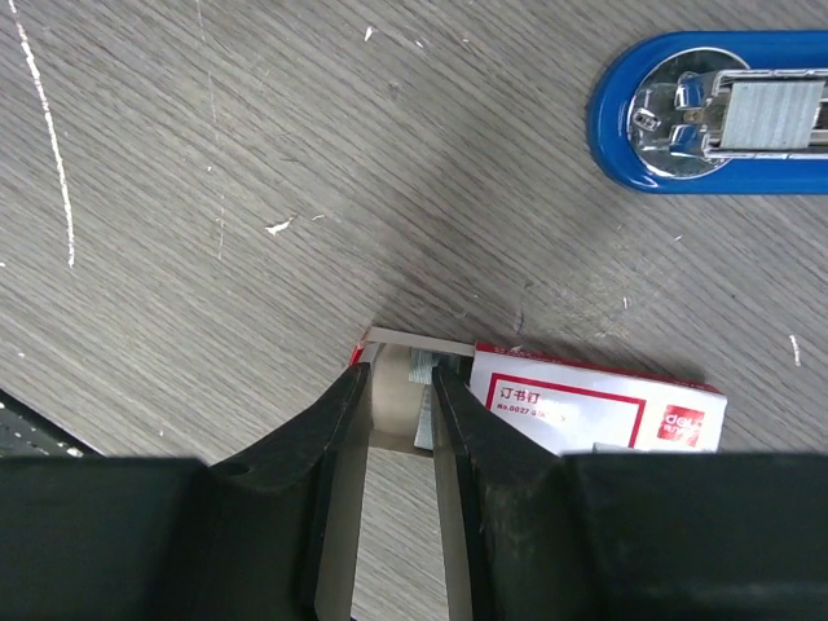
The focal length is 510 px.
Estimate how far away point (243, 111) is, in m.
0.14
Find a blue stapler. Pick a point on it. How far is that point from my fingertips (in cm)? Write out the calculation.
Where the fingertips would meet: at (399, 377), depth ≈ 14.9 cm
Blue stapler: at (700, 113), depth ≈ 10.0 cm
Ahead = object depth - fingertip depth = 10.0 - 14.9 = -4.9 cm
Right of the fingertips ≈ 6.0 cm
Down from the fingertips ≈ -5.8 cm
Straight-line distance = sqrt(ahead^2 + right^2 + down^2) = sqrt((-4.9)^2 + 6.0^2 + (-5.8)^2) = 9.7 cm
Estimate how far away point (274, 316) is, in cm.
15.9
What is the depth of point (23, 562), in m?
0.03
